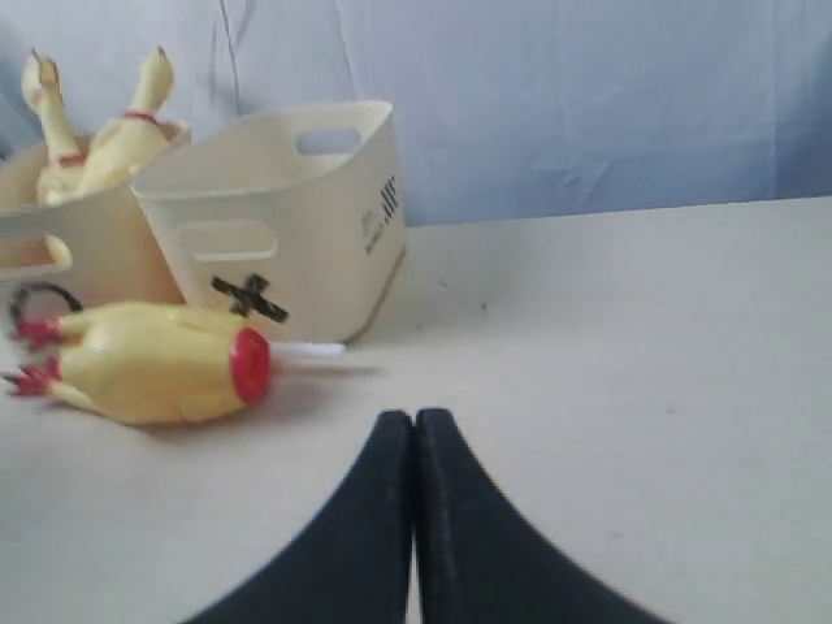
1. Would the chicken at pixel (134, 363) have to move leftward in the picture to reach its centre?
No.
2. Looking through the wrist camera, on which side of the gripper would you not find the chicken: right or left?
Right.
